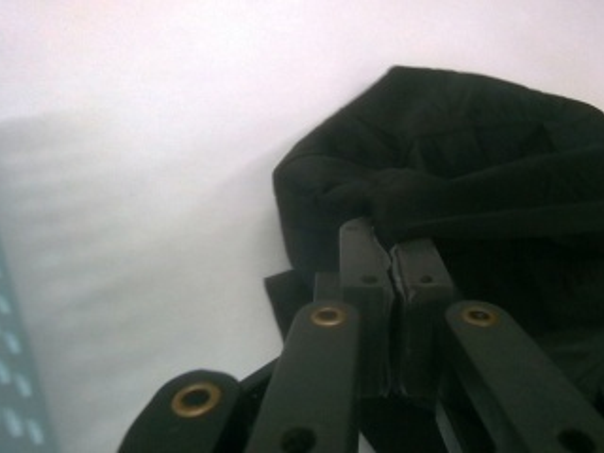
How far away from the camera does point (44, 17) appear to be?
0.263 meters

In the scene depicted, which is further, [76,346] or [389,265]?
[76,346]

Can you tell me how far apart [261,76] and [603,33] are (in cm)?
37.7

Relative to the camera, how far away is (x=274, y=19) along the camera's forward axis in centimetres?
30.4

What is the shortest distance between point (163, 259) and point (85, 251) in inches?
1.25

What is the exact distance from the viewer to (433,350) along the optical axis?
78 millimetres

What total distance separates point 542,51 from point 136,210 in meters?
0.365

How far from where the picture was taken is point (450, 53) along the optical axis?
1.056ft

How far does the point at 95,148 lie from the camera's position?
0.216 metres

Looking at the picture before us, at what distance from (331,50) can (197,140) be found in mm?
131

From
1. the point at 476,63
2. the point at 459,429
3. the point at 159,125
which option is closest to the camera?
the point at 459,429

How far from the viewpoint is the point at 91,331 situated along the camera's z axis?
16.7 centimetres

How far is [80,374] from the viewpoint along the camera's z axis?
0.519 ft

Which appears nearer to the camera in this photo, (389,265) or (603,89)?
(389,265)

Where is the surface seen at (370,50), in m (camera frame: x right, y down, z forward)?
(0.052, -0.133, 0.305)

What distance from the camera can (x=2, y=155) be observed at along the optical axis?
8.07 inches

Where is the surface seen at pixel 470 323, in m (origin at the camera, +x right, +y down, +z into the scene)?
(0.029, 0.017, 0.069)
